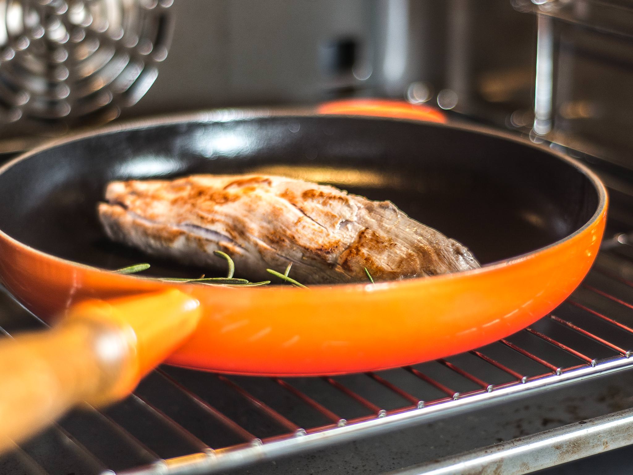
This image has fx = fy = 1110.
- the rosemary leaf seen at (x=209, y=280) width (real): 3 millimeters
